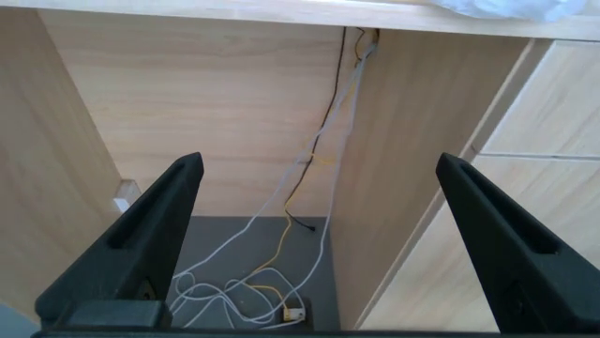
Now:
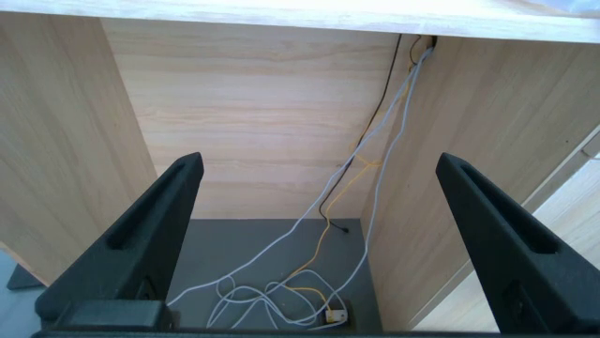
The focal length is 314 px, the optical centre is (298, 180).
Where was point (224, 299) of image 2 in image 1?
[182, 296]
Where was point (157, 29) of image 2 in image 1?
[99, 24]
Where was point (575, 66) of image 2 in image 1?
[467, 59]
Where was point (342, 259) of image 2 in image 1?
[306, 258]
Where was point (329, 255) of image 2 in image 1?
[293, 254]
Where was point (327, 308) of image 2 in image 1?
[284, 306]
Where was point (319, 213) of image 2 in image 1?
[283, 211]
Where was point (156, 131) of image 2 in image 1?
[111, 127]
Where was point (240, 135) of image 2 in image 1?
[195, 131]
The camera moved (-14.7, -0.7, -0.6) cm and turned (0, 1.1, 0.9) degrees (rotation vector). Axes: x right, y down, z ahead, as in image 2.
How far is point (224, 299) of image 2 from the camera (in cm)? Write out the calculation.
Match in image 1: (182, 296)
Lens distortion: small
Corrected for the turn = (182, 296) rotated by (0, -1.1, -0.9) degrees = (177, 299)
Shift in x = 177 − 224 = -47 px
Pixels from centre = 177 − 298 = -121 px
Depth = (focal length × move right − pixels from centre × move ahead) ÷ shift = (314 × (-14.7) − (-121) × (-0.6)) ÷ (-47) = (-4615.8 − 72.6) ÷ (-47) = -4688.4 ÷ (-47) = 99.8 cm
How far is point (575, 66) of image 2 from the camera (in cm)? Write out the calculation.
Match in image 1: (467, 59)
Lens distortion: small
Corrected for the turn = (467, 59) rotated by (0, -1.1, -0.9) degrees = (457, 58)
Shift in x = 457 − 575 = -118 px
Pixels from centre = 457 − 298 = 159 px
Depth = (focal length × move right − pixels from centre × move ahead) ÷ shift = (314 × (-14.7) − 159 × (-0.6)) ÷ (-118) = (-4615.8 − (-95.4)) ÷ (-118) = -4520.4 ÷ (-118) = 38.3 cm
